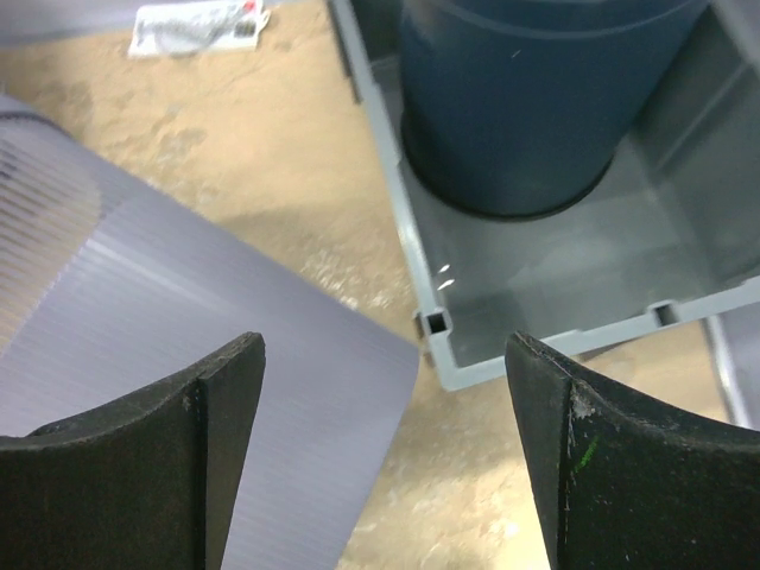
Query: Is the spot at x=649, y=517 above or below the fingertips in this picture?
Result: below
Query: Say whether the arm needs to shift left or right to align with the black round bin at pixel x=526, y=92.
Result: right
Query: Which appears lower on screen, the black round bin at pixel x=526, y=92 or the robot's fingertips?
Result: the robot's fingertips
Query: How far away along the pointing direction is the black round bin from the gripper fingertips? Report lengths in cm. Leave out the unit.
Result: 20.9
